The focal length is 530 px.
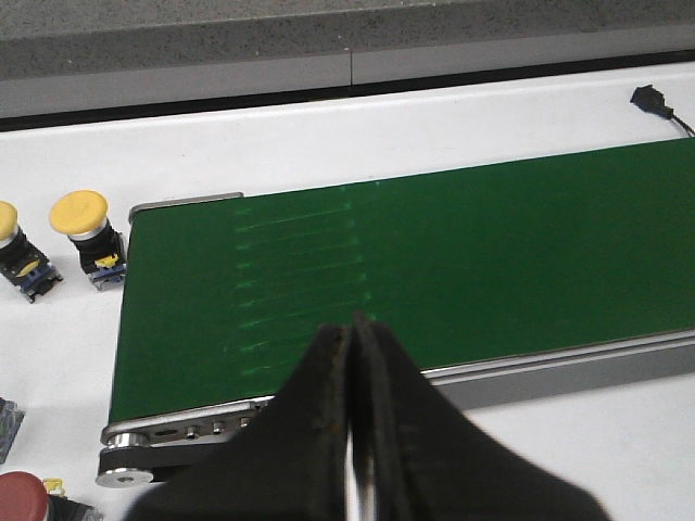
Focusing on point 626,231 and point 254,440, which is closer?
point 254,440

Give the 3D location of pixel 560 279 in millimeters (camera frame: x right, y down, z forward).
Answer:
(132, 27, 332)

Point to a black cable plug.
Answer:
(654,103)

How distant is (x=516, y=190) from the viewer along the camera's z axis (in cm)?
37.8

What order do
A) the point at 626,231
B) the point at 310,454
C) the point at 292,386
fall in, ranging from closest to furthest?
the point at 310,454
the point at 292,386
the point at 626,231

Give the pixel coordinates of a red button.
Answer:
(22, 503)

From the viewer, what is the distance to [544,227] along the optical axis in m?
0.358

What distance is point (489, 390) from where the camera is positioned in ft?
1.089

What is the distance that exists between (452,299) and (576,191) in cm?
13.0

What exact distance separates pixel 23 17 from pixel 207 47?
0.161m

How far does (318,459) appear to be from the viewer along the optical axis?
0.066 metres

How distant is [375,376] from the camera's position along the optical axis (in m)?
0.093

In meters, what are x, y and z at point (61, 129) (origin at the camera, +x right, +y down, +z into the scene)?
(-0.282, -0.105, 0.528)

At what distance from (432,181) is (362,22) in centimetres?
19.5

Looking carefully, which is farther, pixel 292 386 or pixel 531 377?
pixel 531 377

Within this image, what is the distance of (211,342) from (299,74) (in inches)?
12.54

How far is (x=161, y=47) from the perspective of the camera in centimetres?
48.3

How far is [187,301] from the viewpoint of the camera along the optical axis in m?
0.327

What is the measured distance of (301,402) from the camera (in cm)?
8.2
